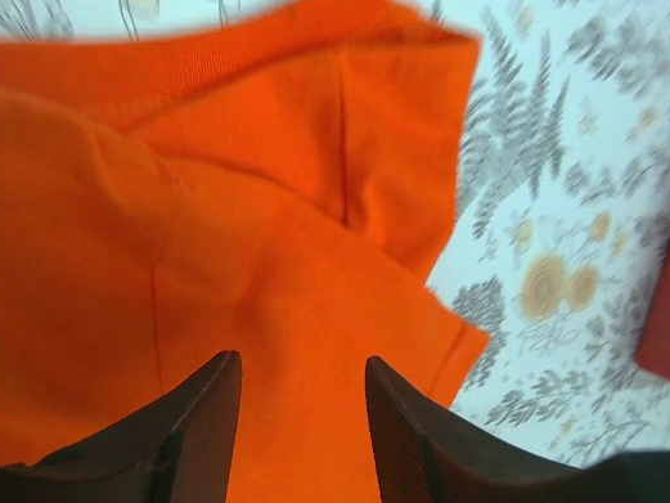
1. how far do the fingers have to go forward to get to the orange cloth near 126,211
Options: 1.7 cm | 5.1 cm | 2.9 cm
2.9 cm
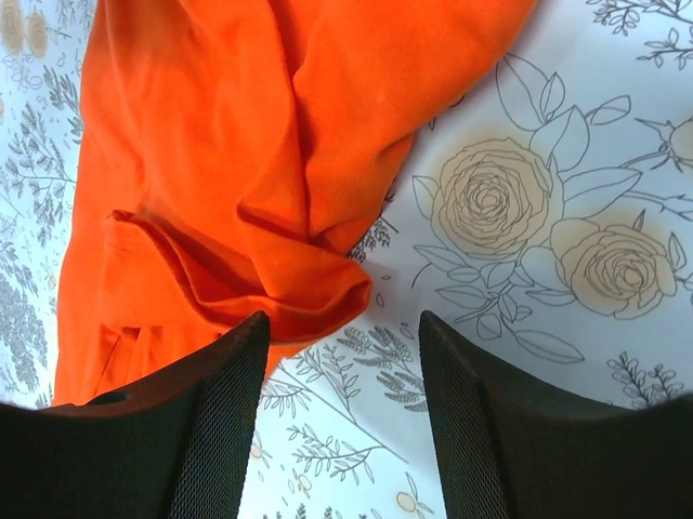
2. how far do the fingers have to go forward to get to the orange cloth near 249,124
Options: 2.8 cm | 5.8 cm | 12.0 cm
5.8 cm
